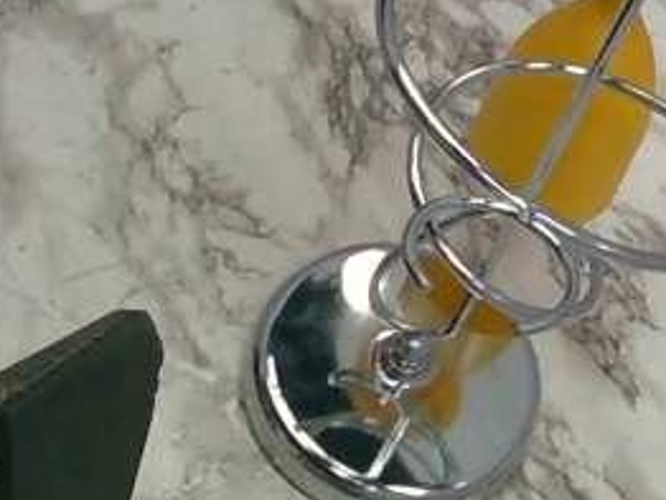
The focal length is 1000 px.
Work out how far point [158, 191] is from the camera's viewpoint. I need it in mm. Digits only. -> 545
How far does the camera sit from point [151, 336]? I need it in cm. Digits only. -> 15.6
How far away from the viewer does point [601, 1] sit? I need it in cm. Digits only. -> 42.4
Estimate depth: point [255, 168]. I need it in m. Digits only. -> 0.566
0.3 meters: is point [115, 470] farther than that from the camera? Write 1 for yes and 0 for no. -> 0
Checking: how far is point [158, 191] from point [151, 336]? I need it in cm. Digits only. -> 39.6
